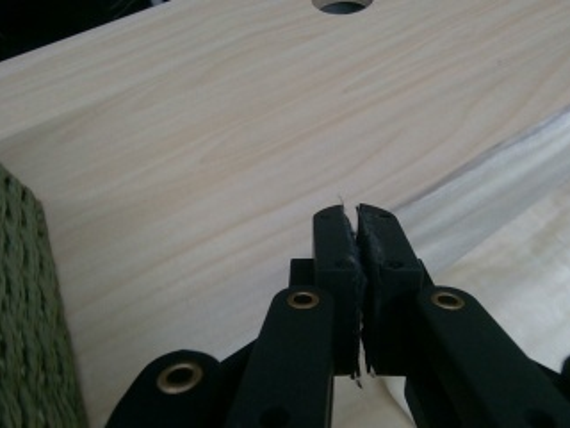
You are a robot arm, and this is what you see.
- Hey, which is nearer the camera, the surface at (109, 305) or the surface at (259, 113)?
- the surface at (109, 305)
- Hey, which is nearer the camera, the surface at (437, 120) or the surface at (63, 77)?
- the surface at (437, 120)
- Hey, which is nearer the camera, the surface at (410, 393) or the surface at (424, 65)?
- the surface at (410, 393)
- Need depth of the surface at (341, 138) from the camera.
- 22.4 cm
